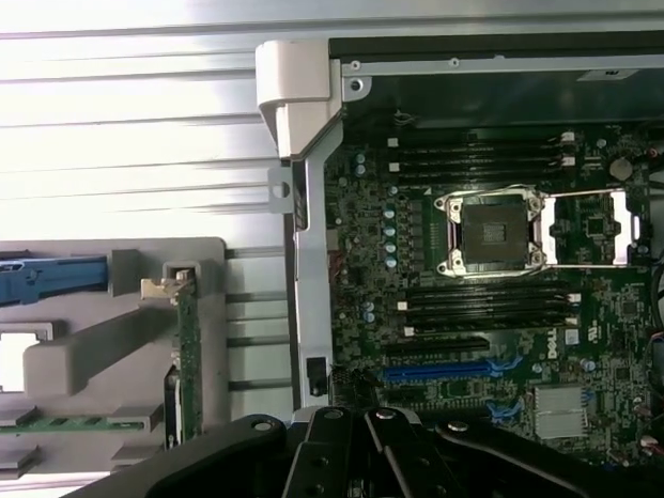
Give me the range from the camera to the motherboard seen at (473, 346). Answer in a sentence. The distance between the camera and the motherboard seen at (473, 346) comes out to 36.1 centimetres.
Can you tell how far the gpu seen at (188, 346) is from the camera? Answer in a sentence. Seen from the camera, the gpu seen at (188, 346) lies at a depth of 31.3 centimetres.
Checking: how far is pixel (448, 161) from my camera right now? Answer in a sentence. Pixel (448, 161) is at a depth of 35.9 centimetres.
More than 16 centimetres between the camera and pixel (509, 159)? Yes
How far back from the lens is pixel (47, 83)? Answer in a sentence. In camera coordinates, pixel (47, 83) has a depth of 37.1 centimetres.
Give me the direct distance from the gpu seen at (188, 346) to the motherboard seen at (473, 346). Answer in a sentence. The segment joining the gpu seen at (188, 346) and the motherboard seen at (473, 346) has a length of 23.4 centimetres.
